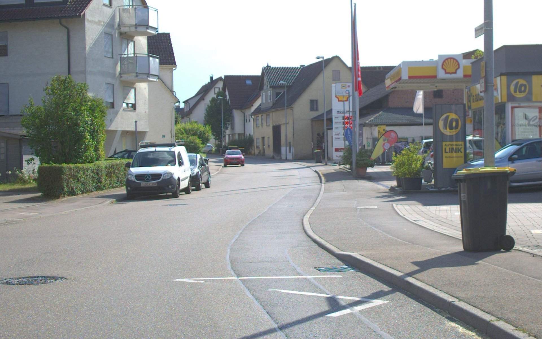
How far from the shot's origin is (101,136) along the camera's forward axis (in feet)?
123

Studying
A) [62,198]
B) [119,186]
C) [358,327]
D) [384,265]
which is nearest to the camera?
[358,327]

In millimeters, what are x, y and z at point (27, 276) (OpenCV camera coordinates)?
(-2935, 1329, 11742)

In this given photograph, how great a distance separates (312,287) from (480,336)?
2.95 metres

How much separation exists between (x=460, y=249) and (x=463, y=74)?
35710 mm

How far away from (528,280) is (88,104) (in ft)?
96.1

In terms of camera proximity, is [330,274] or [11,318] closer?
[11,318]

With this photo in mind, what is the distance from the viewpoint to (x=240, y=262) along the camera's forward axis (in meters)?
12.8

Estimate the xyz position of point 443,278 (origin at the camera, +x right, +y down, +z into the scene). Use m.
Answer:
(1.82, 1.17, 10.14)

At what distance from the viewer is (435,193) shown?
27214 mm

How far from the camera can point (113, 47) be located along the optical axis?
53420 millimetres

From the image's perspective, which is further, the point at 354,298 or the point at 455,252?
the point at 455,252

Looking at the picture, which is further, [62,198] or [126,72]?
[126,72]

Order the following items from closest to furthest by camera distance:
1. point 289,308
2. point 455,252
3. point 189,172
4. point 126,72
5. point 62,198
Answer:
point 289,308 → point 455,252 → point 62,198 → point 189,172 → point 126,72

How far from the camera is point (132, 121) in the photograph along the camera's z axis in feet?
183

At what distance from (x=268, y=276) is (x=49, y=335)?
12.6 feet

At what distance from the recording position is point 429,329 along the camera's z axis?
8.12m

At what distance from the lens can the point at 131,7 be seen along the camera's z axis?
2174 inches

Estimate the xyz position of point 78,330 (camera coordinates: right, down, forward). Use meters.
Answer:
(-1.59, 1.36, 8.06)

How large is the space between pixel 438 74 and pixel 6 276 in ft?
125

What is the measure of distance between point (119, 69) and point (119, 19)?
2.82 meters

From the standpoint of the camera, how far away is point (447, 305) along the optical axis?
8935 millimetres

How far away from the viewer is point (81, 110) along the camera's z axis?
36830 millimetres
